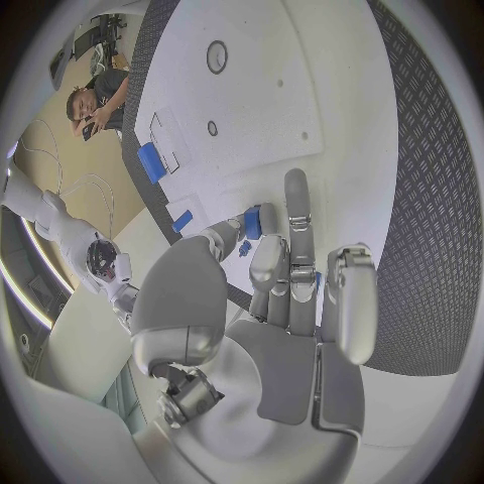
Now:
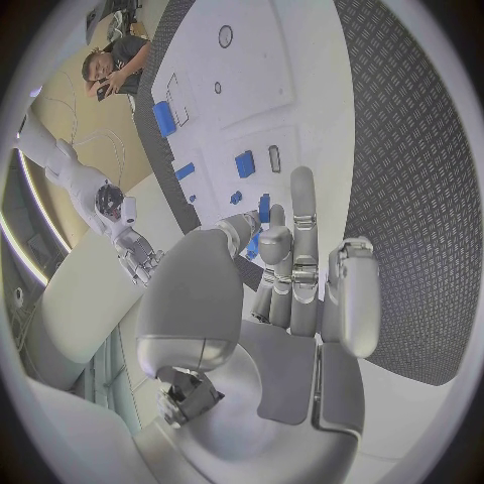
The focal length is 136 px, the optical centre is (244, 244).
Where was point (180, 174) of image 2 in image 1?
[179, 226]
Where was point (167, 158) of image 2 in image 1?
[162, 203]
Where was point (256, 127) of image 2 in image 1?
[269, 178]
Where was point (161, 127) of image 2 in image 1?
[150, 173]
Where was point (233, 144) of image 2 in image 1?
[238, 196]
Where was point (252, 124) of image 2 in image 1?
[263, 174]
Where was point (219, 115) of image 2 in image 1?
[217, 162]
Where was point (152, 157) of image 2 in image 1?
[146, 199]
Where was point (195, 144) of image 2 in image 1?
[190, 192]
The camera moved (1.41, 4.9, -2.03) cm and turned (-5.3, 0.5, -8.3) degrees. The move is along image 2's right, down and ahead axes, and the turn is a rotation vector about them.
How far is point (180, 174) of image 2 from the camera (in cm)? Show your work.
Match in image 1: (179, 226)
Lens distortion: too large to triangulate
Depth by eye ≈ 22.5 cm
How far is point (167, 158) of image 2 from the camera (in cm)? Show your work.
Match in image 1: (162, 203)
Lens distortion: too large to triangulate
Depth by eye ≈ 34.4 cm
